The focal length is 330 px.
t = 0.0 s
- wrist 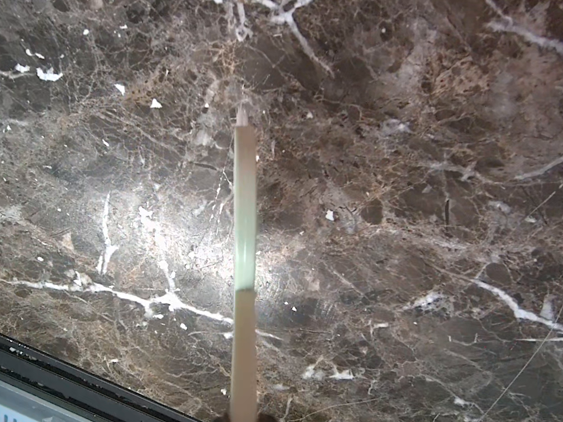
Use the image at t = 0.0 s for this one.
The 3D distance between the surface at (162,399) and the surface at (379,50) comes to 13.0 in.
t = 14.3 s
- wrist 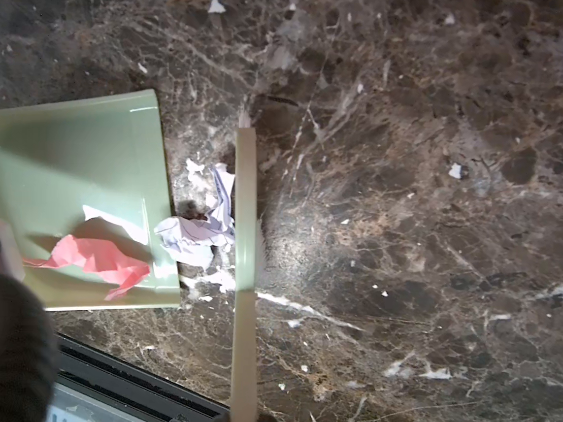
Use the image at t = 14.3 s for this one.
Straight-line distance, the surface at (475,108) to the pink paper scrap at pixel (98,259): 9.3 in.
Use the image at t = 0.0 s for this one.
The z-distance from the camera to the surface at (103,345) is 11.6 in.
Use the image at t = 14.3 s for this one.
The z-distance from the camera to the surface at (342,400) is 10.0 in.
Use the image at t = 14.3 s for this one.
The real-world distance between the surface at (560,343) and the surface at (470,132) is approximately 5.6 in.
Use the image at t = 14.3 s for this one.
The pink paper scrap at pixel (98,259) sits 8.3 in from the camera.
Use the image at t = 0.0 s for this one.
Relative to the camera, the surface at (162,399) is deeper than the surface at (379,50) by 2.9 in.
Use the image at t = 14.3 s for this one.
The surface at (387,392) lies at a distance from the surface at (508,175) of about 6.2 in.
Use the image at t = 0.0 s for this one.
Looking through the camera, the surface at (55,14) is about 9.1 in away.
